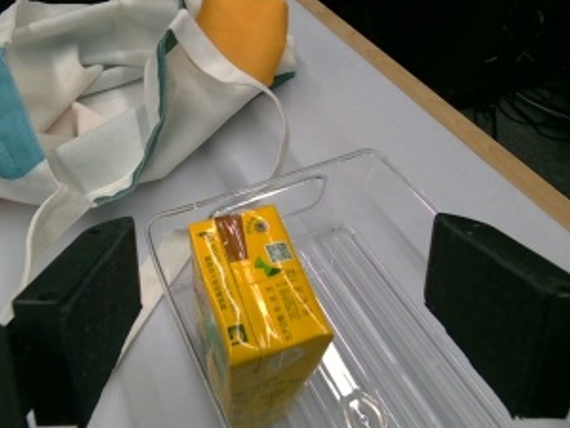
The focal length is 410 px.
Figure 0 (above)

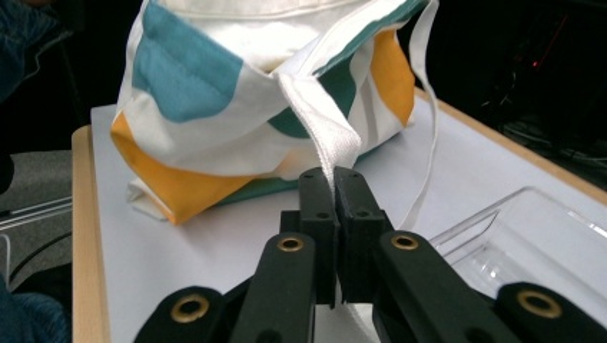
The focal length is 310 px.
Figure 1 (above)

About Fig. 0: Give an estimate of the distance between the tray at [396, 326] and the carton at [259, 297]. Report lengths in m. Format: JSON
{"result_m": 0.160}
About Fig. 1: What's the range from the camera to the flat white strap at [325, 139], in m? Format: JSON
{"result_m": 0.117}
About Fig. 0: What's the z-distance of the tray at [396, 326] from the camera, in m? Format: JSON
{"result_m": 0.283}
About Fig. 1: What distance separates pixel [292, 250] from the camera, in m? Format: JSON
{"result_m": 0.067}
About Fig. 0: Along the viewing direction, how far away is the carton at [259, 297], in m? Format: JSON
{"result_m": 0.154}
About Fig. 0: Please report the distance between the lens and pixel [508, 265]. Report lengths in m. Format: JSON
{"result_m": 0.078}
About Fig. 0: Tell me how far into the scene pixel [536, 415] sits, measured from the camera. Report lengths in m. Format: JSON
{"result_m": 0.075}
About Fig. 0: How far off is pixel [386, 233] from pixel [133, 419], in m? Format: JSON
{"result_m": 0.222}
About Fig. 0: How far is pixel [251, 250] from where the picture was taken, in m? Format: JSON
{"result_m": 0.166}
